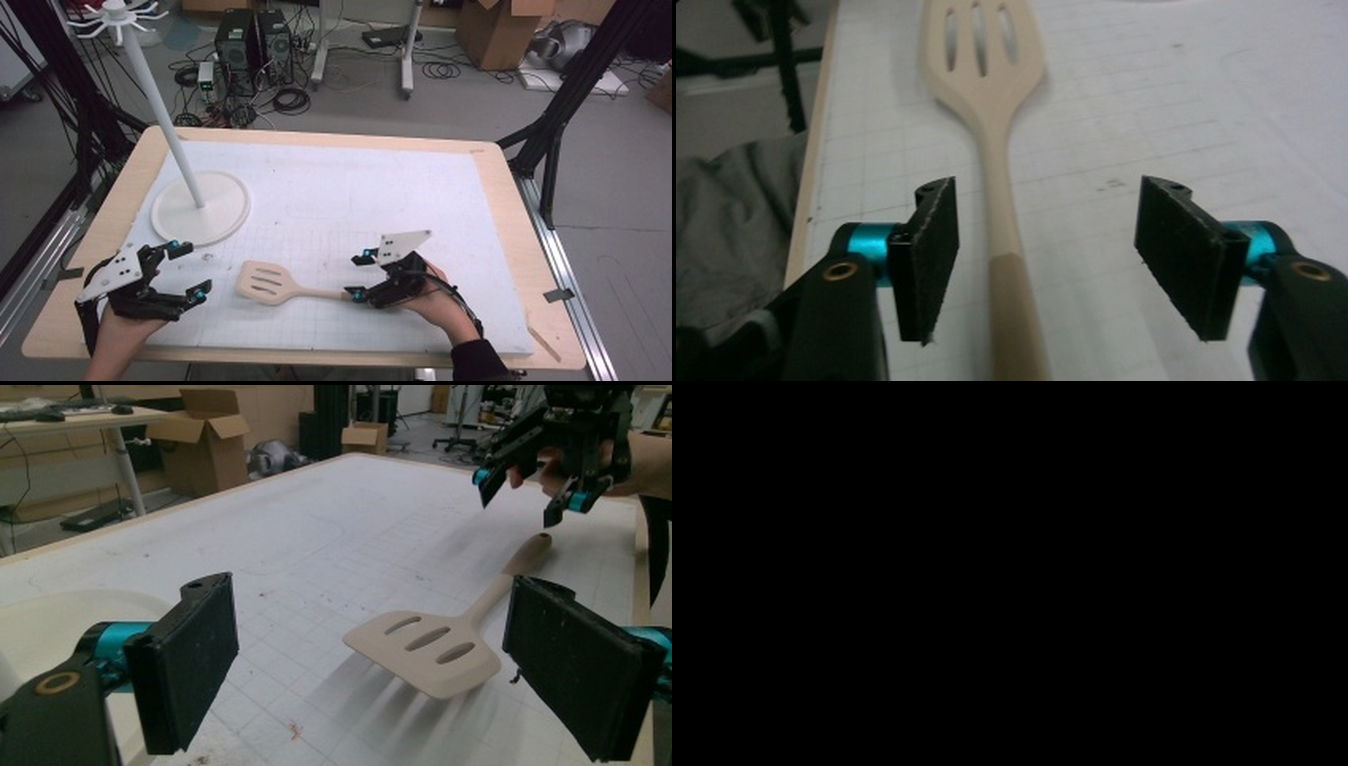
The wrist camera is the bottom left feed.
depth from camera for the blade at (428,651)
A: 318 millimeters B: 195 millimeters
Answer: B: 195 millimeters
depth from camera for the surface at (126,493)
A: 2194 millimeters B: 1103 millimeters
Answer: A: 2194 millimeters
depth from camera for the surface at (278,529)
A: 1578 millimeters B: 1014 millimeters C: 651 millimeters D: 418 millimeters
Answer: D: 418 millimeters
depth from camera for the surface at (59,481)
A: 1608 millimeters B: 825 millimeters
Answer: A: 1608 millimeters
